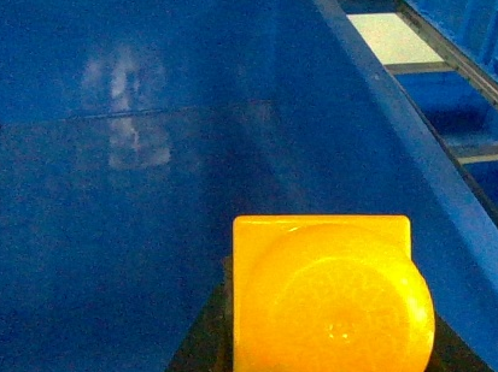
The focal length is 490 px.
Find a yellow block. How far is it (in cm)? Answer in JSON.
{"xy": [334, 318], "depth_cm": 6.4}
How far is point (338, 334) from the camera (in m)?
0.06
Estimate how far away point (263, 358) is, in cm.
6.6
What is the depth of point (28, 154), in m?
0.50
